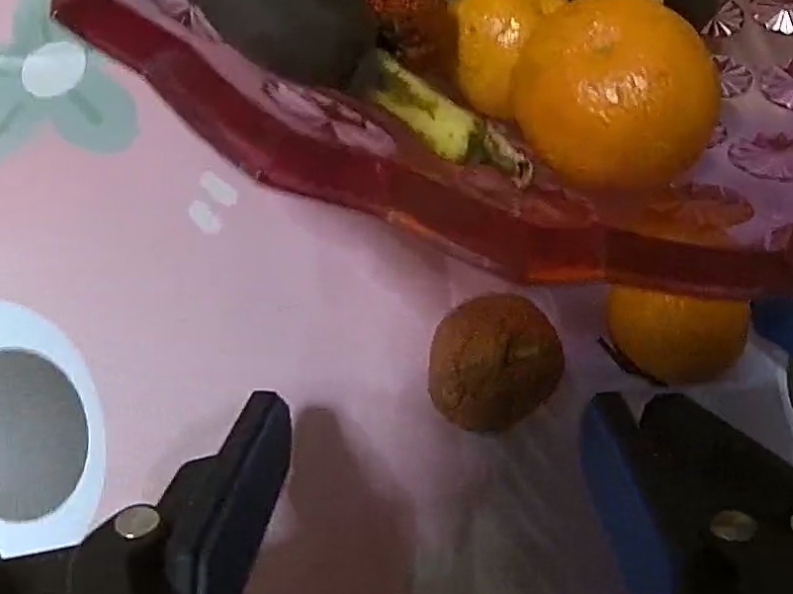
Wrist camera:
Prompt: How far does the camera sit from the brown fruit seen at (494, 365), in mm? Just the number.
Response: 125

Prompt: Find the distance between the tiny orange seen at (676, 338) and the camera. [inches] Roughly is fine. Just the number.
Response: 5

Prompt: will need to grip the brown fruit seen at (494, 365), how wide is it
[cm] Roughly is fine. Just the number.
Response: 3

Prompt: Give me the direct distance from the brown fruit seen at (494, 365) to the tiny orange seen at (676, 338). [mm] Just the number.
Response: 47

